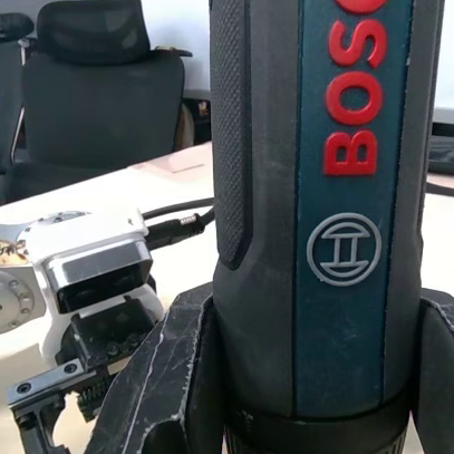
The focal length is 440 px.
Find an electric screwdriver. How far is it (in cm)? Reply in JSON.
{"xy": [322, 67], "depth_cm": 6.1}
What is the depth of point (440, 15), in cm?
6.4
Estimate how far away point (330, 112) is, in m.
0.06
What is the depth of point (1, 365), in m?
0.31
